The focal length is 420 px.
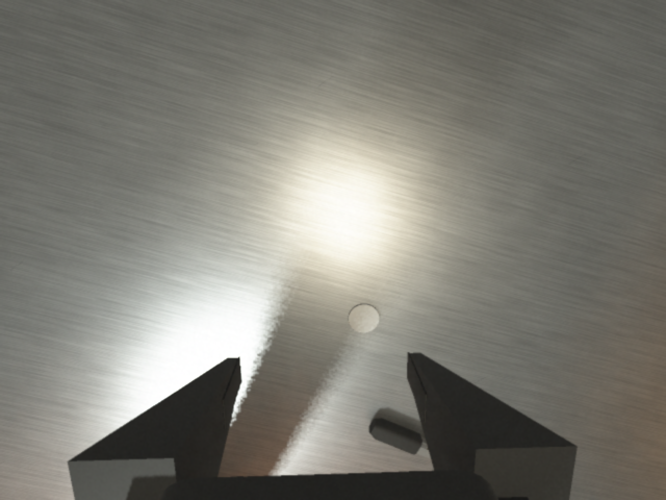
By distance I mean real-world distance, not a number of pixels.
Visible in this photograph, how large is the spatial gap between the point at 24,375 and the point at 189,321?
136 mm

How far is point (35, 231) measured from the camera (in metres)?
0.289

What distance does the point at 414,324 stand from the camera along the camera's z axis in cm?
31.5

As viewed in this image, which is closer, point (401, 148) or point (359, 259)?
point (401, 148)

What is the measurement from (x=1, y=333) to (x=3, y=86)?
0.571ft

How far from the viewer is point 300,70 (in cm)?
26.4

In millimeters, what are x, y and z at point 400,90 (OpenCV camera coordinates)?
(43, -102, 268)

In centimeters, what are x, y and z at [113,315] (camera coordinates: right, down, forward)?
(-16.0, 4.7, 30.8)

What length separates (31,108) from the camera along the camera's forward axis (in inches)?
10.50

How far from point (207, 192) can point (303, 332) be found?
12.2 cm

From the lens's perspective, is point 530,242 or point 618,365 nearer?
point 530,242

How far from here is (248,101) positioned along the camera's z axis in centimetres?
26.8

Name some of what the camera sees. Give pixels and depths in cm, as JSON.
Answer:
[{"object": "coin", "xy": [363, 318], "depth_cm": 31.1}, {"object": "plug", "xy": [399, 436], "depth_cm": 32.8}]

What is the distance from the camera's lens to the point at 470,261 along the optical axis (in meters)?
0.302

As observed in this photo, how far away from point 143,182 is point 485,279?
24.8cm

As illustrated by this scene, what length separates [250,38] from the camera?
0.846ft

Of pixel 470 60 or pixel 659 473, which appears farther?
pixel 659 473

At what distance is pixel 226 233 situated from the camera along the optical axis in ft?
0.959
